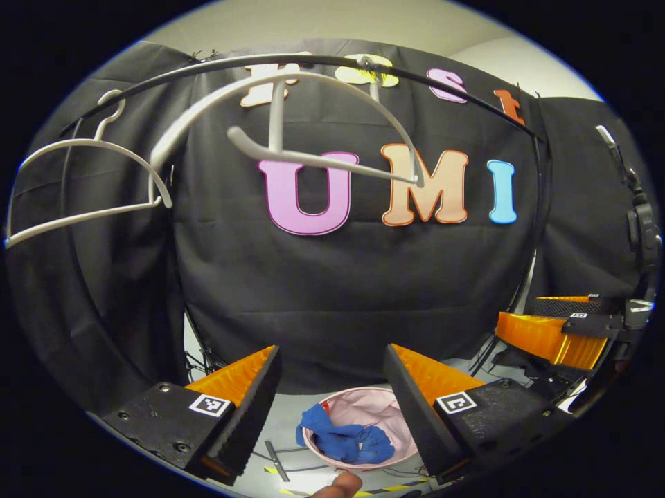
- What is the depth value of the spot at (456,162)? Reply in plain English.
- Maybe 62.0 cm.
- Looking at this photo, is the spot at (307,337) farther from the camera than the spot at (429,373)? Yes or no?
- Yes
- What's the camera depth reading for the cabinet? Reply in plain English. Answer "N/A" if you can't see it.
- N/A
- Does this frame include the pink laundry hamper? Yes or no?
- Yes
